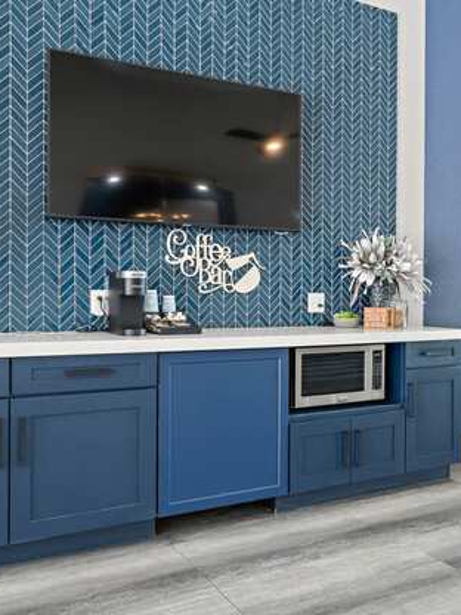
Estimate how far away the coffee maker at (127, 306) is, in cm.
300.2
